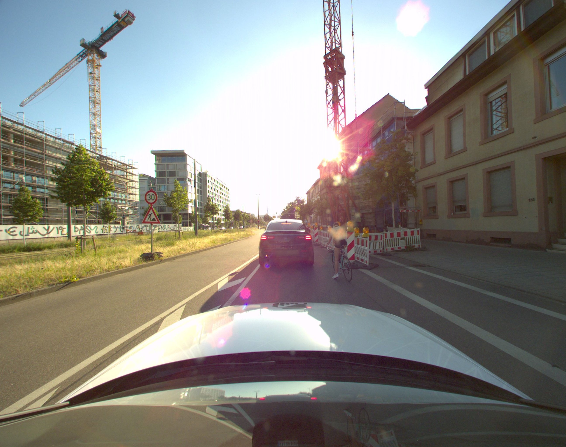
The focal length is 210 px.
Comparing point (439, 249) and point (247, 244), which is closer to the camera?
point (439, 249)

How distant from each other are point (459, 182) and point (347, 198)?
639cm

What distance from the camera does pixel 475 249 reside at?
31.3 feet

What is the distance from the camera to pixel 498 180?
392 inches

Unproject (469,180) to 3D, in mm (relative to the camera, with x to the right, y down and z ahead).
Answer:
(9731, -2206, 11265)

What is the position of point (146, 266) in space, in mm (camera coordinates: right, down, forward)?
(-5334, 1655, 8027)

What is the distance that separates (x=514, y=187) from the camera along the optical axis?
30.2ft

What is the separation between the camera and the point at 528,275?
548 centimetres

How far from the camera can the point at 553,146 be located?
7821 millimetres

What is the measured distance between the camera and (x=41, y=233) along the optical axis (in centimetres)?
3423

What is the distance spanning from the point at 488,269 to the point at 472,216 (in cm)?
632

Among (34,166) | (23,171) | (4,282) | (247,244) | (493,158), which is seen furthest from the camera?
(34,166)

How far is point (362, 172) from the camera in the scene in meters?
12.3

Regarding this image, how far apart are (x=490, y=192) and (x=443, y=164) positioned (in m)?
3.44

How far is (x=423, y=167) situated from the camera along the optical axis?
14788 millimetres

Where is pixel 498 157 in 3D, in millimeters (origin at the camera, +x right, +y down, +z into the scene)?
(9748, -2941, 9739)

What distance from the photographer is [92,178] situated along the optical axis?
35.0 feet

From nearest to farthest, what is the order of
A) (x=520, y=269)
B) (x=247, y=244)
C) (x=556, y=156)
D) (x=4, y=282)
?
(x=4, y=282)
(x=520, y=269)
(x=556, y=156)
(x=247, y=244)

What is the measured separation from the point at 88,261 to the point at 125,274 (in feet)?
11.9

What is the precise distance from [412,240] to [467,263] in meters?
3.67

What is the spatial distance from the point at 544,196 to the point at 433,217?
5795mm

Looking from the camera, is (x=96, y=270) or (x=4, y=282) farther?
(x=96, y=270)
